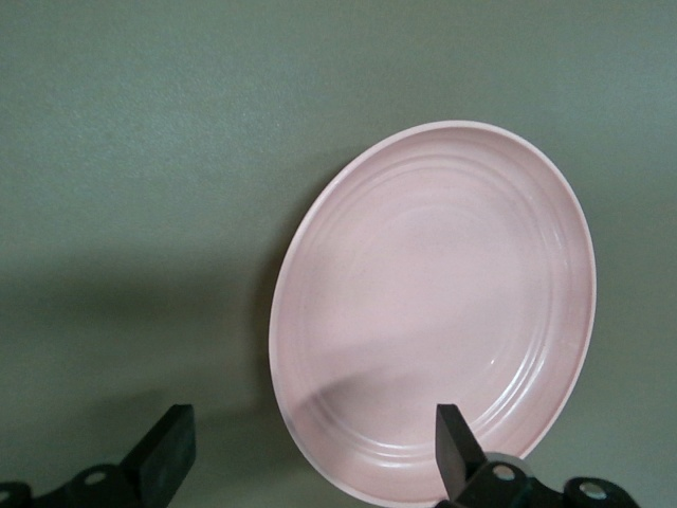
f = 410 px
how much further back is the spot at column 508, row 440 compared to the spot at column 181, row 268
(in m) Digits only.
0.064

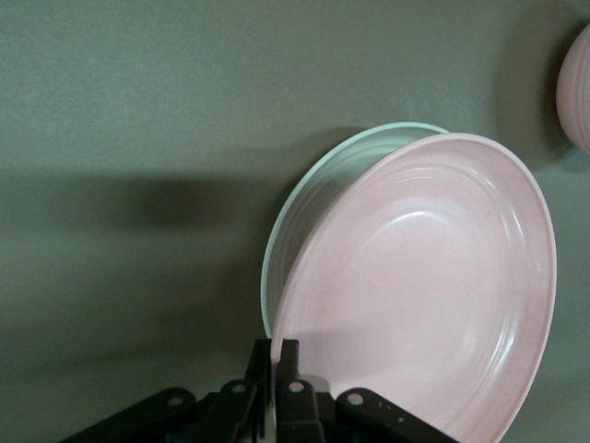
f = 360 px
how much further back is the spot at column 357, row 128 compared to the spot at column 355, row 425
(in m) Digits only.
0.129

